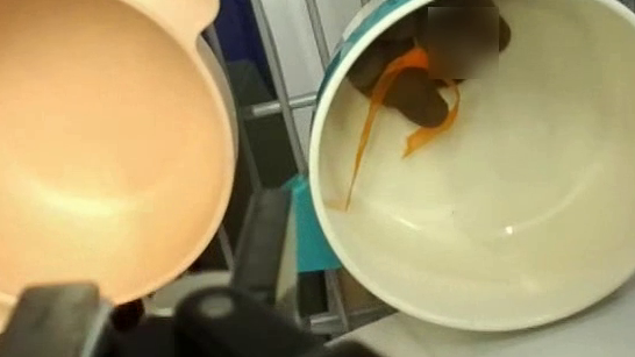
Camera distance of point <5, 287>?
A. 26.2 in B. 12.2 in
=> B. 12.2 in
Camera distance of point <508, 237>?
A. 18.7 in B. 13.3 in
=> B. 13.3 in
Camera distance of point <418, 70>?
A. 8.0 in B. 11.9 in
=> B. 11.9 in
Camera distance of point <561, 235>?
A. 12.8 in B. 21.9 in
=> A. 12.8 in
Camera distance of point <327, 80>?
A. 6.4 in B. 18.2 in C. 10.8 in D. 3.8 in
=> C. 10.8 in
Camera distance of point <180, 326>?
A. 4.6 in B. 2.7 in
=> A. 4.6 in
